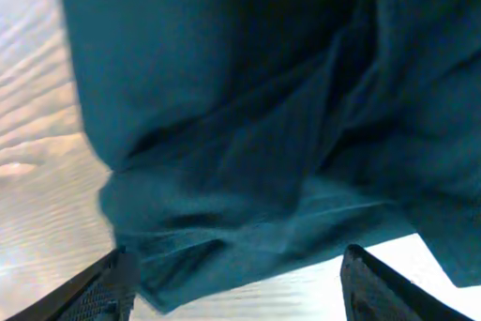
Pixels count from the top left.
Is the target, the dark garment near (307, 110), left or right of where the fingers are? right
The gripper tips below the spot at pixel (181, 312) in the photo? no
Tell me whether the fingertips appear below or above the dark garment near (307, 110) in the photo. below
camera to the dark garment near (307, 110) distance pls about 4.9 in
